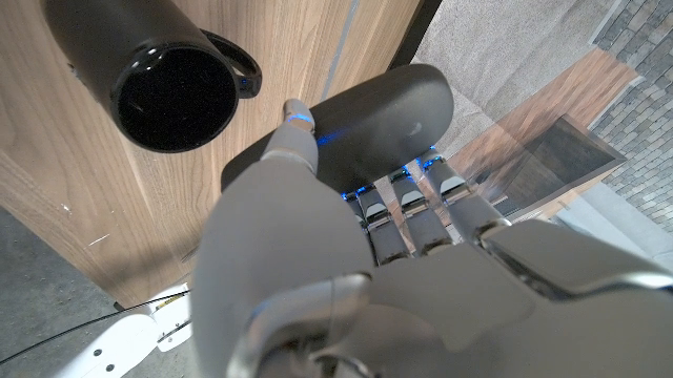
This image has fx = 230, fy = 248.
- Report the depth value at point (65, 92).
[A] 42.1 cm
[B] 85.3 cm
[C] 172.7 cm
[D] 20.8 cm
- [D]
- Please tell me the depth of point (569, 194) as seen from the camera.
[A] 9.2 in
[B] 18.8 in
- [B]
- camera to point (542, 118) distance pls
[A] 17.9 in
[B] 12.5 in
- [A]
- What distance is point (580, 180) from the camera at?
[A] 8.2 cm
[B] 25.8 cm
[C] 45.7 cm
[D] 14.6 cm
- [C]
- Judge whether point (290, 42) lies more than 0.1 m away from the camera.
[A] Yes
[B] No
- [A]
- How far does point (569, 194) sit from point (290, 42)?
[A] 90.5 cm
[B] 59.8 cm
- [B]
